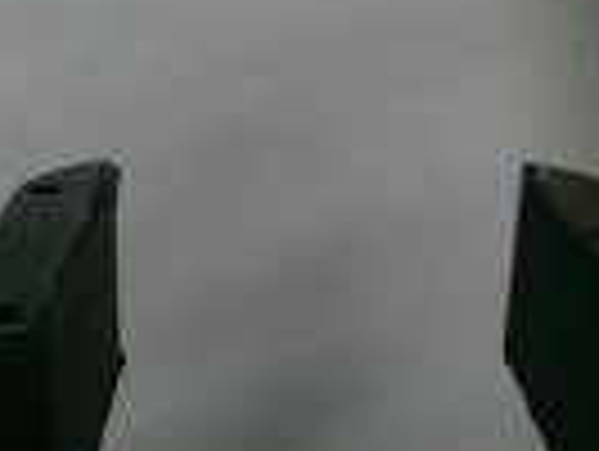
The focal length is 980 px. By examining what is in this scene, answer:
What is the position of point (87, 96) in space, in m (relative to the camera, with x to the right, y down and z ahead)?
(-0.034, -0.020, 0.153)

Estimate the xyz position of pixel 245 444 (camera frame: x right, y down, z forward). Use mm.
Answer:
(-8, 31, 140)

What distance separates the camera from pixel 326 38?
155mm

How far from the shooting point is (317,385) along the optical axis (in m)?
0.142

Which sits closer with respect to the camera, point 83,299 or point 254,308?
point 83,299

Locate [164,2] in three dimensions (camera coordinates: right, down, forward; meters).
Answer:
(-0.022, -0.036, 0.157)

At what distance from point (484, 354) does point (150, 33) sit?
71 millimetres

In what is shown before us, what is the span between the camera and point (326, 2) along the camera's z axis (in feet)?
0.512

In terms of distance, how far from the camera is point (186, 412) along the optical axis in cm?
14.1

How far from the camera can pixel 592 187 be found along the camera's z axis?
0.315ft

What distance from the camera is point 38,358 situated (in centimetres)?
7.1

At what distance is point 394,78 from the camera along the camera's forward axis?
15.3cm

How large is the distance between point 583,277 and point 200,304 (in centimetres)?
7.0

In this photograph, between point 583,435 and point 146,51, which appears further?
point 146,51

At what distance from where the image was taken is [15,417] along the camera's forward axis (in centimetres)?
7.2

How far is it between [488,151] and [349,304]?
3.2 centimetres

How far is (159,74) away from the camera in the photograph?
0.154 m

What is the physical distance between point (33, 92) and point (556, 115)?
0.082 m
